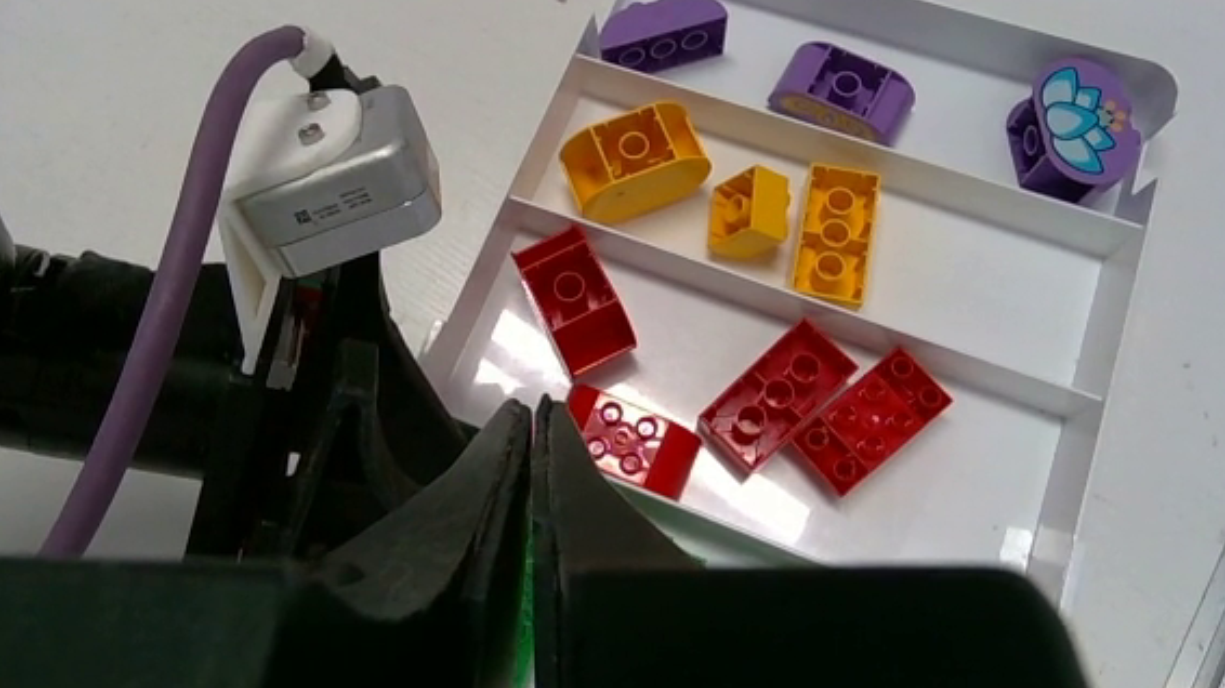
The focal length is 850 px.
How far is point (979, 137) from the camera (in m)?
0.408
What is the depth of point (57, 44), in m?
0.480
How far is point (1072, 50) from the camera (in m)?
0.389
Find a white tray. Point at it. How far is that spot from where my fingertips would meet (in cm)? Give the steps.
Where the fingertips would meet: pixel (533, 421), depth: about 14.9 cm
White tray: pixel (998, 282), depth: about 38.4 cm
Ahead = object depth - fingertip depth = 38.4 - 14.9 = 23.5 cm
Right of the fingertips: about 20.2 cm
Down from the fingertips: about -3.7 cm
Distance = sqrt(ahead^2 + right^2 + down^2) = sqrt(23.5^2 + 20.2^2 + (-3.7)^2) = 31.2 cm
